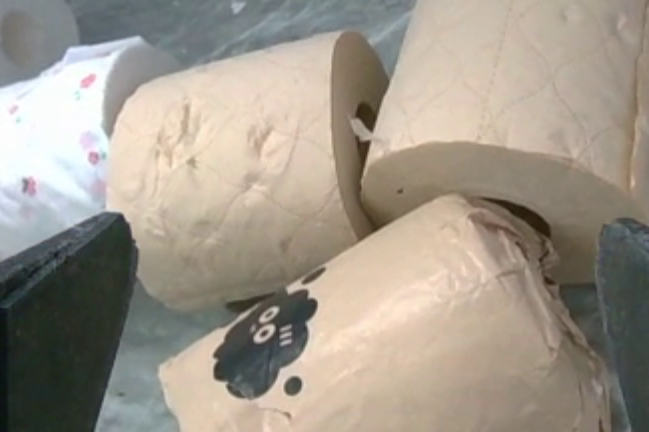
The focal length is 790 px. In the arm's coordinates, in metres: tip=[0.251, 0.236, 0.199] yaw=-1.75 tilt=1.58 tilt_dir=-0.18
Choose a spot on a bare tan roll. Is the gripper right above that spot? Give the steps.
Bare tan roll: at (528, 95)
Where the gripper would land: (526, 421)
Error right in the image ≈ 0.016 m
Error up in the image ≈ 0.107 m
Image right, in the arm's axes = (cos(yaw), sin(yaw)) = (cos(-1.75), sin(-1.75)) = (-0.178, -0.984)
Image up, in the arm's axes = (-sin(yaw), cos(yaw)) = (0.984, -0.178)
Move = error right * image right + error up * image up = 0.016 * (-0.178, -0.984) + 0.107 * (0.984, -0.178) = (0.102, -0.035) m
Target = tip + move = (0.251, 0.236) + (0.102, -0.035) = (0.353, 0.201) m
Length of the move = sqrt(0.102^2 + (-0.035)^2) = 0.108 m
Lined up (within 0.02 m)? 0.108 >= 0.02, so no
